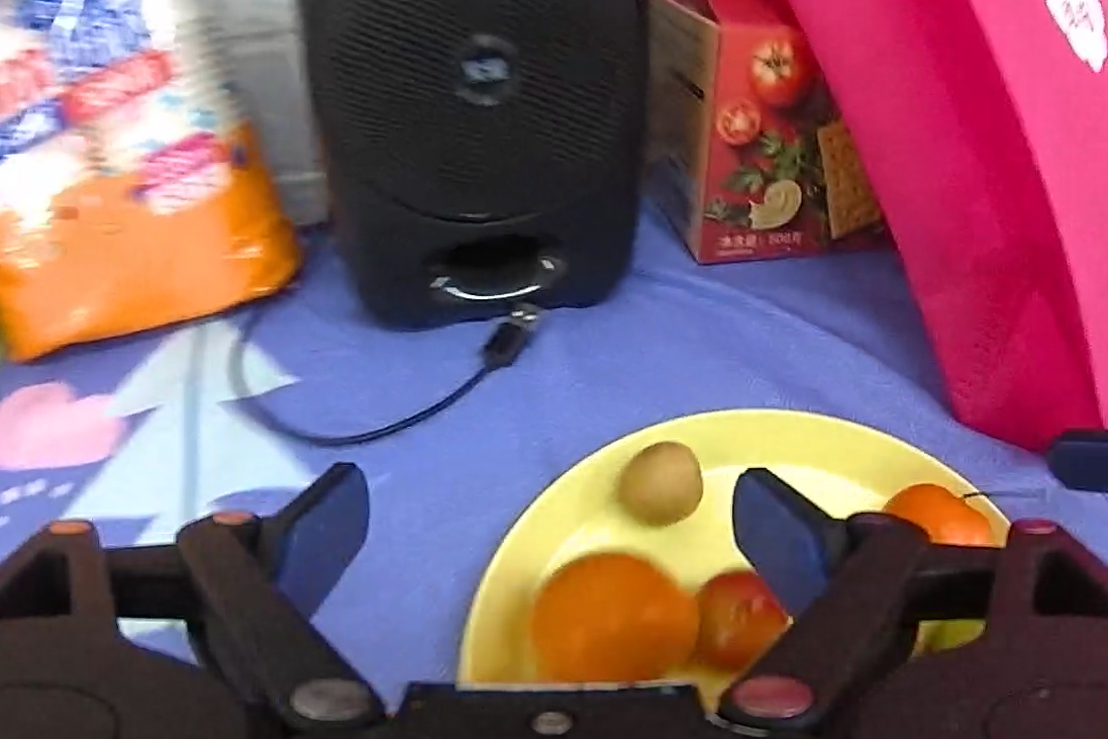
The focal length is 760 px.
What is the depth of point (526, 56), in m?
0.252
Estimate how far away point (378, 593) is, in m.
0.214
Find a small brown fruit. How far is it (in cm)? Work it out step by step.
Pixel: (660, 484)
Opposite edges: (619, 505), (700, 465)
Apparent span = √((700 - 619)² + (505 - 465)²) = 90 px
True span ≈ 2.8 cm
Depth = focal length × true span / apparent span = 760 × 2.8 / 90 = 23.6 cm
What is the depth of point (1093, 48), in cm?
25.2
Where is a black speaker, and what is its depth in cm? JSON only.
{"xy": [471, 24], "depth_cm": 24.2}
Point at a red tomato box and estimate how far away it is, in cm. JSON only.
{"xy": [764, 125], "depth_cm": 30.5}
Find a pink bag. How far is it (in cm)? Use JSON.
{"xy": [986, 34], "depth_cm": 20.5}
